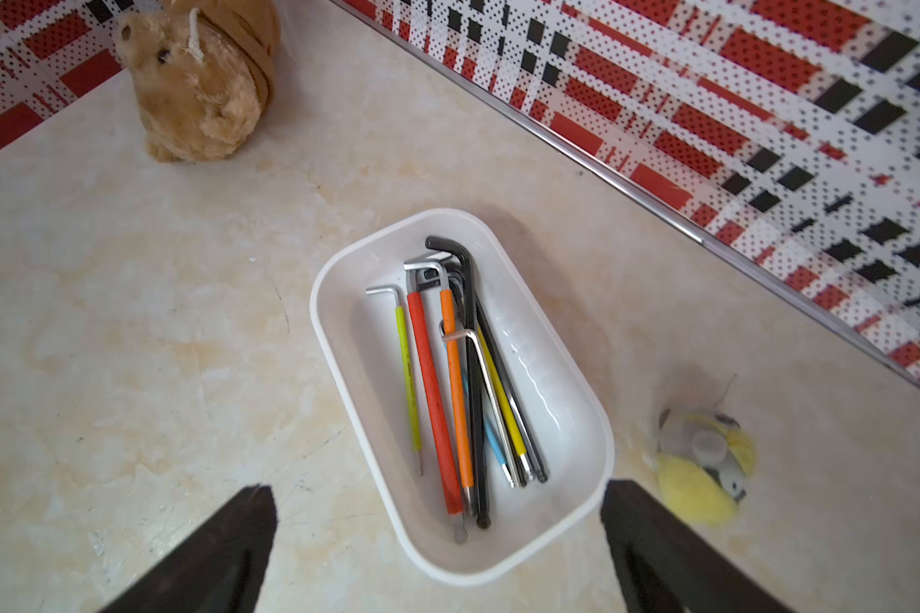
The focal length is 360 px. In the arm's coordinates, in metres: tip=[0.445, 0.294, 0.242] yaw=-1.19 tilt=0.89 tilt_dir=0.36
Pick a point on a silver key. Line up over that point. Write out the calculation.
Silver key: at (489, 388)
Spot straight below the gripper: (427, 495)
Gap right in the picture: about 0.055 m
Gap up in the picture: about 0.080 m
Picture right, in the arm's axes = (cos(yaw), sin(yaw)) = (cos(-1.19), sin(-1.19)) = (0.372, -0.928)
Picture up, in the arm's axes = (-sin(yaw), cos(yaw)) = (0.928, 0.372)
Move = gap right * picture right + gap up * picture up = 0.055 * (0.372, -0.928) + 0.080 * (0.928, 0.372) = (0.095, -0.021) m
Goal = tip + move = (0.445, 0.294) + (0.095, -0.021) = (0.540, 0.273) m
Distance to move = sqrt(0.095^2 + (-0.021)^2) = 0.097 m
Lined up already (within 0.02 m)? 0.097 >= 0.02, so no
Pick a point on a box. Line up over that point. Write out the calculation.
Box: at (558, 381)
Spot straight below the gripper: (427, 495)
Gap right in the picture: about 0.113 m
Gap up in the picture: about 0.084 m
Picture right, in the arm's axes = (cos(yaw), sin(yaw)) = (cos(-1.19), sin(-1.19)) = (0.372, -0.928)
Picture up, in the arm's axes = (-sin(yaw), cos(yaw)) = (0.928, 0.372)
Move = gap right * picture right + gap up * picture up = 0.113 * (0.372, -0.928) + 0.084 * (0.928, 0.372) = (0.120, -0.074) m
Goal = tip + move = (0.445, 0.294) + (0.120, -0.074) = (0.565, 0.220) m
Distance to move = sqrt(0.120^2 + (-0.074)^2) = 0.141 m
Lined up already (within 0.02 m)? 0.141 >= 0.02, so no
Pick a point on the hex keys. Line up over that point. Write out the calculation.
Hex keys: at (458, 394)
Spot straight below the gripper: (427, 495)
Gap right in the picture: about 0.027 m
Gap up in the picture: about 0.074 m
Picture right, in the arm's axes = (cos(yaw), sin(yaw)) = (cos(-1.19), sin(-1.19)) = (0.372, -0.928)
Picture up, in the arm's axes = (-sin(yaw), cos(yaw)) = (0.928, 0.372)
Move = gap right * picture right + gap up * picture up = 0.027 * (0.372, -0.928) + 0.074 * (0.928, 0.372) = (0.079, 0.002) m
Goal = tip + move = (0.445, 0.294) + (0.079, 0.002) = (0.524, 0.296) m
Distance to move = sqrt(0.079^2 + 0.002^2) = 0.079 m
Lined up already (within 0.02 m)? 0.079 >= 0.02, so no
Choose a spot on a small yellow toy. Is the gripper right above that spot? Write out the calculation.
Small yellow toy: at (698, 475)
Spot straight below the gripper: (427, 495)
Gap right in the picture: about 0.202 m
Gap up in the picture: about 0.014 m
Picture right, in the arm's axes = (cos(yaw), sin(yaw)) = (cos(-1.19), sin(-1.19)) = (0.372, -0.928)
Picture up, in the arm's axes = (-sin(yaw), cos(yaw)) = (0.928, 0.372)
Move = gap right * picture right + gap up * picture up = 0.202 * (0.372, -0.928) + 0.014 * (0.928, 0.372) = (0.088, -0.182) m
Goal = tip + move = (0.445, 0.294) + (0.088, -0.182) = (0.533, 0.112) m
Distance to move = sqrt(0.088^2 + (-0.182)^2) = 0.202 m
Lined up (within 0.02 m)? 0.202 >= 0.02, so no
